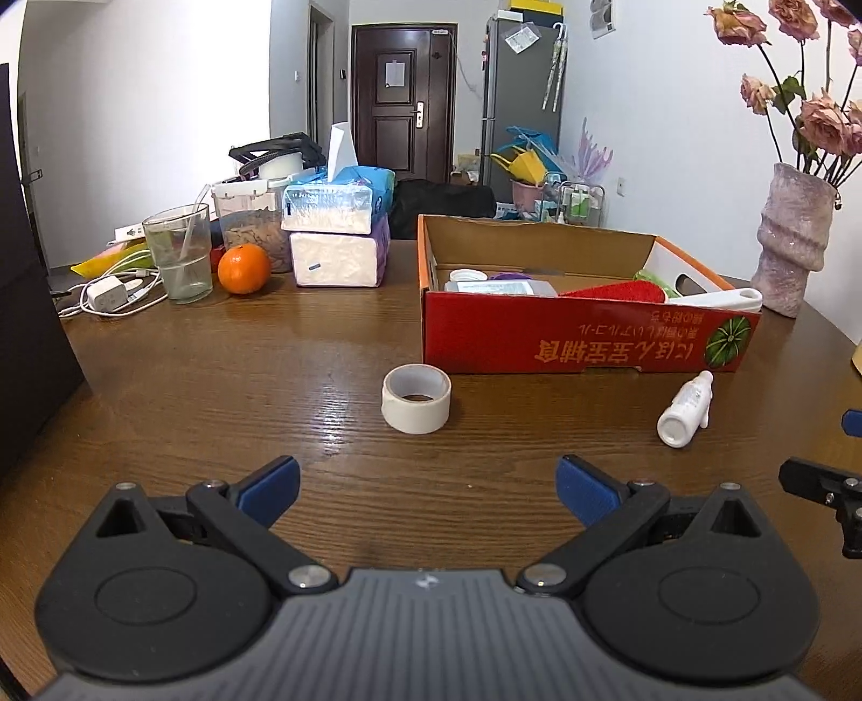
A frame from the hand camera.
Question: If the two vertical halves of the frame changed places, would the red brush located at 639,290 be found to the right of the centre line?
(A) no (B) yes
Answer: (A)

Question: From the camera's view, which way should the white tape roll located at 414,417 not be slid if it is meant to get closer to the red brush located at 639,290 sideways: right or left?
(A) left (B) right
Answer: (A)

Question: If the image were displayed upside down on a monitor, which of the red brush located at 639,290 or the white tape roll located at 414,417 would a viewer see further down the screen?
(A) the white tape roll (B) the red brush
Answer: (B)

